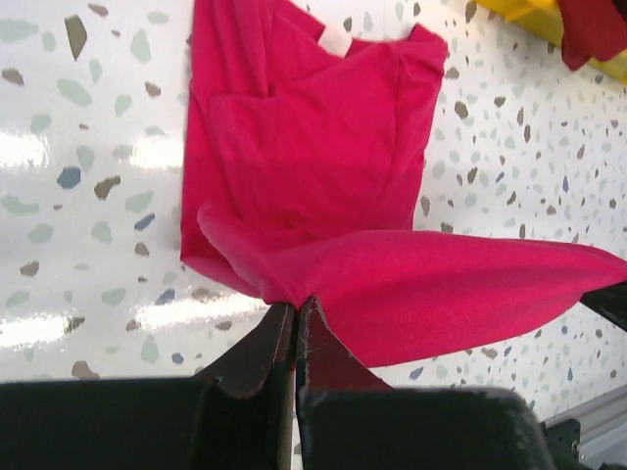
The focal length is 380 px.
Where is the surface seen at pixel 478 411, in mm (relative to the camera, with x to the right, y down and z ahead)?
(13, 15, 32)

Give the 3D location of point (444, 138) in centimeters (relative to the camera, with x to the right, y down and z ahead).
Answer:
(12.9, -10.3, 39.5)

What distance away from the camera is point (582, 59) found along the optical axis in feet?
1.25

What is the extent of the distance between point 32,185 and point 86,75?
79 millimetres

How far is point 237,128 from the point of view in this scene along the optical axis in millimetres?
283

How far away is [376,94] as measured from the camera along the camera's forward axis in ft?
1.11

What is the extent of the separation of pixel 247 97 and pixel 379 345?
8.06 inches

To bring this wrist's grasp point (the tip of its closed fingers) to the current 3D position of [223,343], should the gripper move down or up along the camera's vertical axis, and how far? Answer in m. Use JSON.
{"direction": "down", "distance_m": 0.060}

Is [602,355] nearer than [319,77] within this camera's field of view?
No

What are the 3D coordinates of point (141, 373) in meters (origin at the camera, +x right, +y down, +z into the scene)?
(-0.132, 0.100, 0.280)

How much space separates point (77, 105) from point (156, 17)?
0.08 metres

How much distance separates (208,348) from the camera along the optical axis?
30.1 cm

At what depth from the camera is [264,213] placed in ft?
1.00

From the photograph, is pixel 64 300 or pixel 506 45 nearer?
pixel 64 300

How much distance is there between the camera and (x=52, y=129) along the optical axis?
9.53 inches

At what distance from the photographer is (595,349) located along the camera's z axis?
1.878 feet

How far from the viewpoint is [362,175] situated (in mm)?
343

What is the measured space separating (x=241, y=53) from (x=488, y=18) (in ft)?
0.95

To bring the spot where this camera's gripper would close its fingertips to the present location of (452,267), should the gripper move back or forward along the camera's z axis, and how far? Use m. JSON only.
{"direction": "forward", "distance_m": 0.028}

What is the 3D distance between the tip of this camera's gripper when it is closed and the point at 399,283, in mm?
48

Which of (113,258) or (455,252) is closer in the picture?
(455,252)

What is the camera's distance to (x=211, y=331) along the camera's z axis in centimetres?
30.1

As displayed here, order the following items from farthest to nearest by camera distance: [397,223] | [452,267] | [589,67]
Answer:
1. [589,67]
2. [397,223]
3. [452,267]

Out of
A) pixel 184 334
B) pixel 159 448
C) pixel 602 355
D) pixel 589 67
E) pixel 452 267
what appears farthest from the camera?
pixel 602 355

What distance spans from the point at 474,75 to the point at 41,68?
15.22 inches

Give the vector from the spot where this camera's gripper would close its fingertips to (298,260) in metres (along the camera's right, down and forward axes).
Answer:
(0.000, -0.015, 0.002)

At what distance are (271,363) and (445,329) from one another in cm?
12.6
